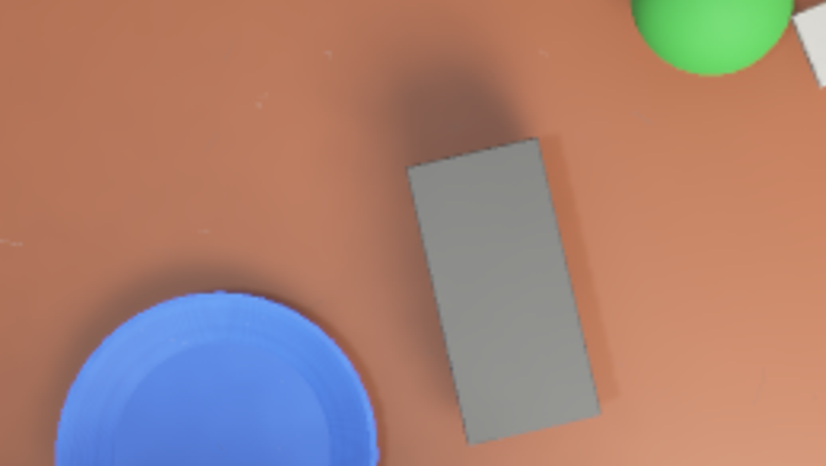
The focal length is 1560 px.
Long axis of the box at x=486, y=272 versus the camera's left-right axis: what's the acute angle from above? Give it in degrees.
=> 77
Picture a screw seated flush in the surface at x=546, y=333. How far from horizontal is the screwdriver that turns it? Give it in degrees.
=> 90
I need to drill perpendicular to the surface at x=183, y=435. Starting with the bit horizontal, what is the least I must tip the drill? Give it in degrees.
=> 90
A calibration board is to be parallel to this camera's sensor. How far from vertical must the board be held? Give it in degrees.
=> 85
